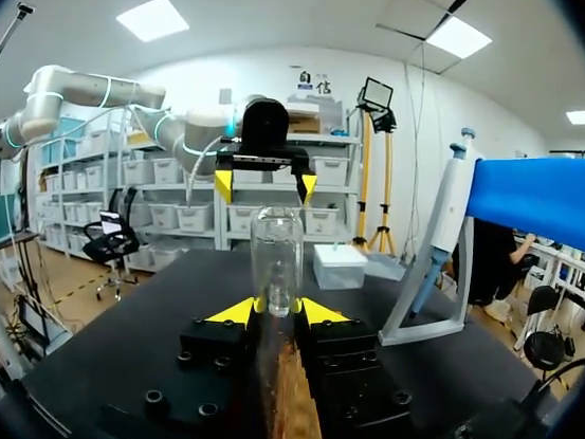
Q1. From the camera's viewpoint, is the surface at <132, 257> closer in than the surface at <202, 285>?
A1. No

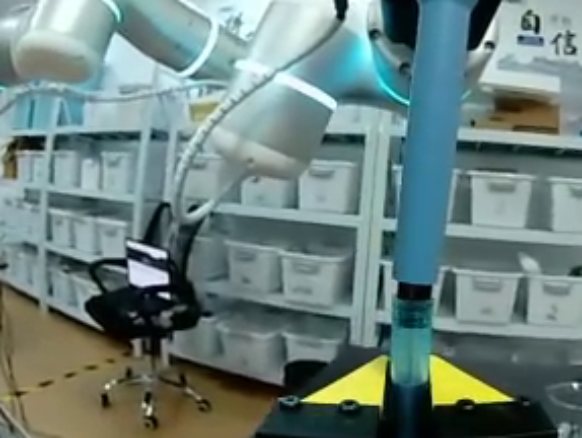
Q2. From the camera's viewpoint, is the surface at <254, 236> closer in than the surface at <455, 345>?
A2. No

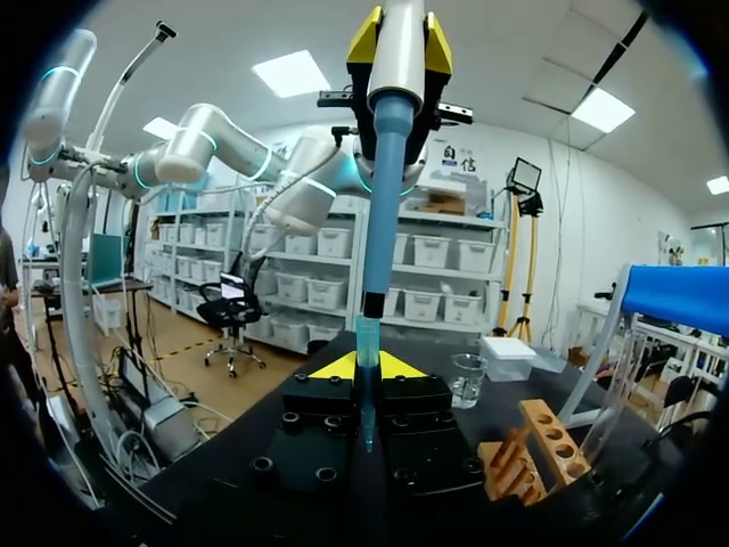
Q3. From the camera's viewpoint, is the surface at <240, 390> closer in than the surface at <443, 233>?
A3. Yes

